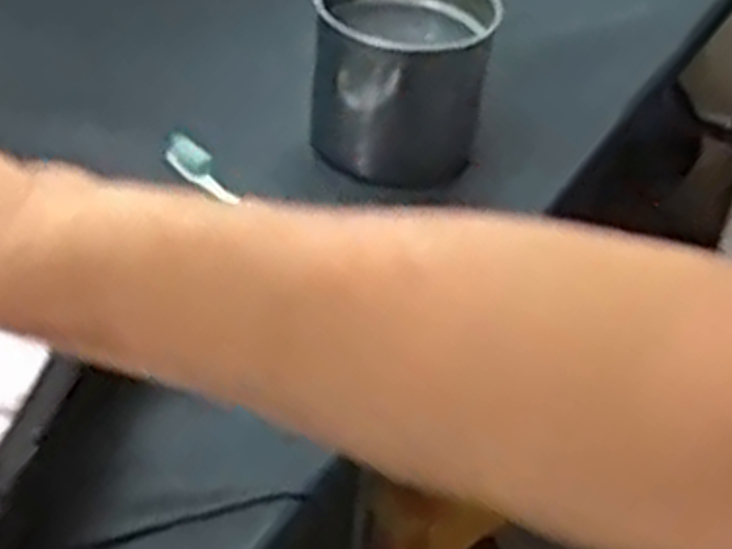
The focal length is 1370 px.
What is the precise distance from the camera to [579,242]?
1.130 ft

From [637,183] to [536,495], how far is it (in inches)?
38.31

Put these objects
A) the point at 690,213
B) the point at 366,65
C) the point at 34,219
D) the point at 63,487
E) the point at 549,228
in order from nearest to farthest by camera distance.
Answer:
the point at 34,219 < the point at 549,228 < the point at 63,487 < the point at 366,65 < the point at 690,213

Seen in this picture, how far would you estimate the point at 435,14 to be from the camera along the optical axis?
0.79m

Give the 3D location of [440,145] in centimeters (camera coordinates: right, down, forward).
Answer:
(4.3, -7.4, 78.0)

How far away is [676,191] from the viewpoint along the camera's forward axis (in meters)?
1.30

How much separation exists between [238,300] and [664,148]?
3.219 feet

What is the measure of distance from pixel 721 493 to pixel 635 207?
39.30 inches

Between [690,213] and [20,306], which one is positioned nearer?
[20,306]

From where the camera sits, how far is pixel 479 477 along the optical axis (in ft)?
1.13

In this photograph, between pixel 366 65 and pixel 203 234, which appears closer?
pixel 203 234

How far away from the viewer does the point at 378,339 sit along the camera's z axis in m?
0.33

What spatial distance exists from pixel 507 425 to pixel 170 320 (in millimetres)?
86

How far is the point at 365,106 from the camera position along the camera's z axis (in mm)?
759

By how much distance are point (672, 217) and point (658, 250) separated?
1017mm

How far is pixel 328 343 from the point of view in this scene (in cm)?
33.0

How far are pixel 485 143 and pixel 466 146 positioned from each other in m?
0.01

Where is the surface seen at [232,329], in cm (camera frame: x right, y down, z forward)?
(-3.2, 1.3, 32.8)

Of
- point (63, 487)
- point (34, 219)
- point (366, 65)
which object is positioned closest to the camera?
point (34, 219)

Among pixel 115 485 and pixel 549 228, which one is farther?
pixel 115 485

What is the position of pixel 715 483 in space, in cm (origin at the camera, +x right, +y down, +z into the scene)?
(8.4, 5.0, 33.7)

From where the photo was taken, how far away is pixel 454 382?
33.5 cm

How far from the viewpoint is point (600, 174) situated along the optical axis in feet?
4.20
